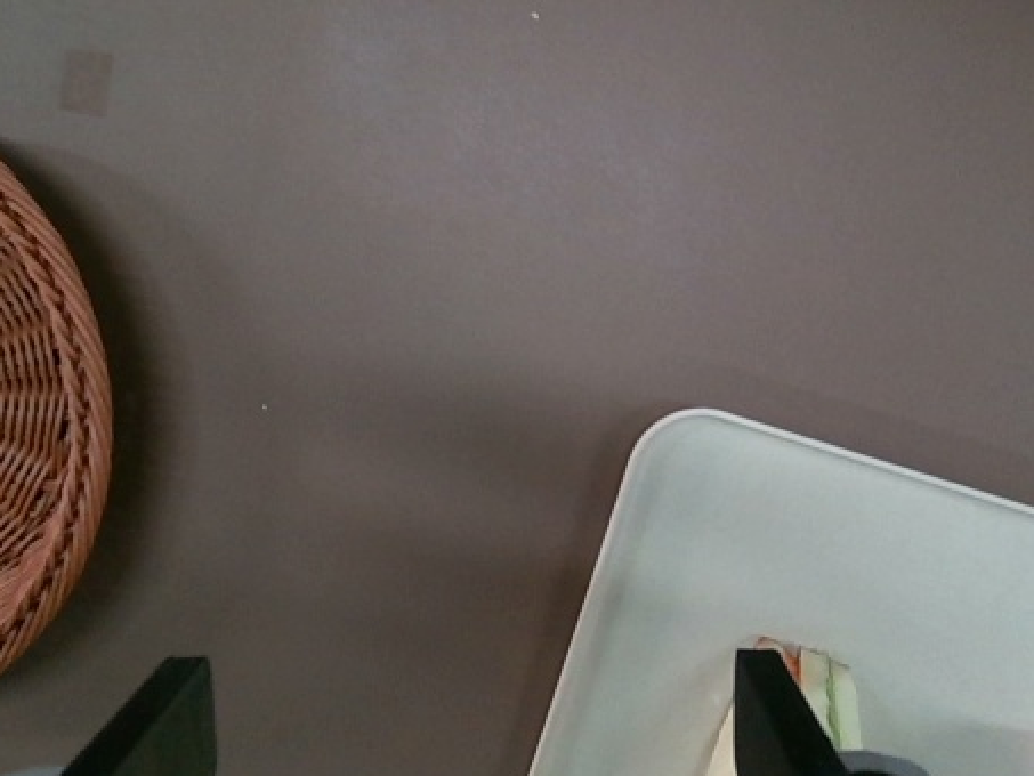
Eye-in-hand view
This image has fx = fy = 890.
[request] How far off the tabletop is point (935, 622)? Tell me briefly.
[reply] Its height is 0.0 inches.
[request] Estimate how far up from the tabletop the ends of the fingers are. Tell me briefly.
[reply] The tips are 10.0 inches up.
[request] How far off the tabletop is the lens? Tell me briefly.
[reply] The camera is at 16.3 inches.
